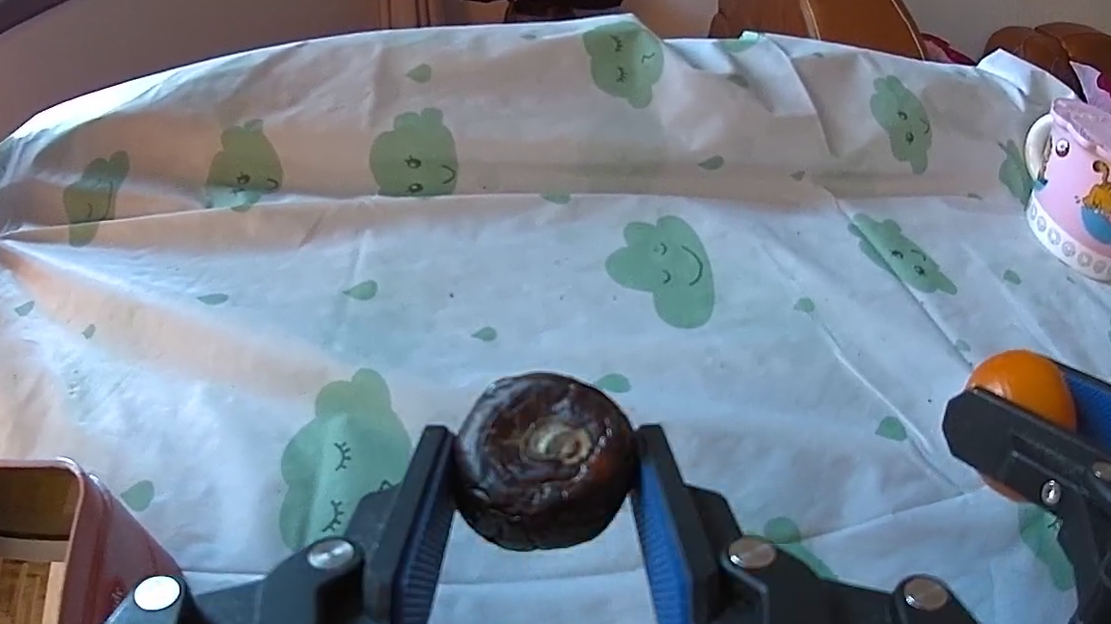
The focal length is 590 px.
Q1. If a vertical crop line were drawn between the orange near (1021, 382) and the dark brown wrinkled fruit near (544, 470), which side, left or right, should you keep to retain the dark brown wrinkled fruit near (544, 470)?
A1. left

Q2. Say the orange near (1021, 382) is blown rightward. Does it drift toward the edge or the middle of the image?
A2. the edge

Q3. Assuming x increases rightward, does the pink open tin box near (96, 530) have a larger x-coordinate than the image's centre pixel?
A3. no

